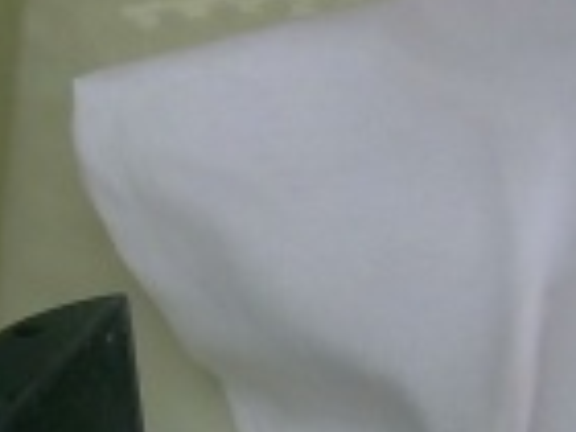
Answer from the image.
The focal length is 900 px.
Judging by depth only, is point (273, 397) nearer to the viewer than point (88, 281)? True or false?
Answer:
true
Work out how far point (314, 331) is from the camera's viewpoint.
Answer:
15.2 cm
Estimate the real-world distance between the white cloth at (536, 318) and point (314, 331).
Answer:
3.8 cm
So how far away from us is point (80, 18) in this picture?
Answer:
23.9 cm
